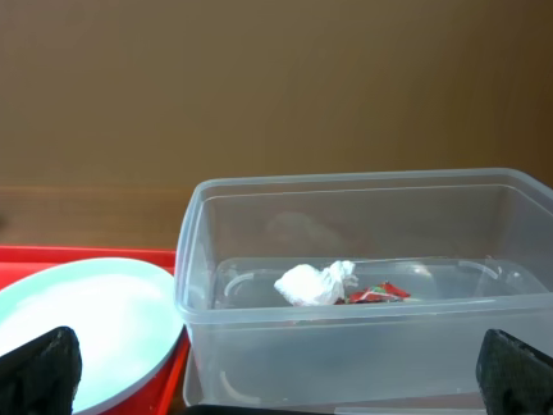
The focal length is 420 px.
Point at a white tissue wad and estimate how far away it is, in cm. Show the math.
Pixel: (310, 287)
Opposite edges: (276, 288), (356, 280)
Size in the image = √((356 - 276)² + (288 - 280)²) = 80 px
Real size ≈ 7.4 cm
Distance = focal length × real size / size in the image = 420 × 7.4 / 80 = 38.9 cm
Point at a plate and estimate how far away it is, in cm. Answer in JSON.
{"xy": [105, 297], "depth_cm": 38.6}
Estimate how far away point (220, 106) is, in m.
0.579
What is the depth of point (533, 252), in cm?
38.5
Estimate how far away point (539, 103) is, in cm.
55.3
